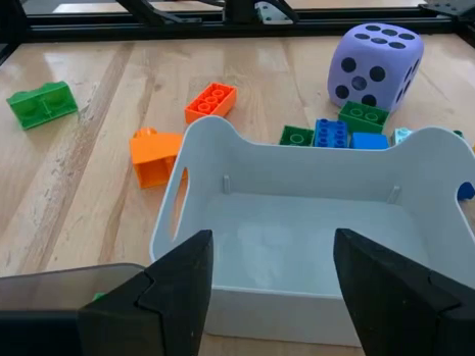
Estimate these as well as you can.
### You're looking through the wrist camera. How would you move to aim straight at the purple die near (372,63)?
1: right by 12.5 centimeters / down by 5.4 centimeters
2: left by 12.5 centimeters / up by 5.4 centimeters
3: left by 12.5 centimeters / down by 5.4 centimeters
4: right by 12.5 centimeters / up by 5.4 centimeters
4

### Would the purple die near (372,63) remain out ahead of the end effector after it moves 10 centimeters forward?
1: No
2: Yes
2

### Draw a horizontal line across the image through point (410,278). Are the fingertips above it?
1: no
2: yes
2

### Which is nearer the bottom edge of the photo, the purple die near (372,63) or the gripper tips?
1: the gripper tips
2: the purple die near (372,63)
1

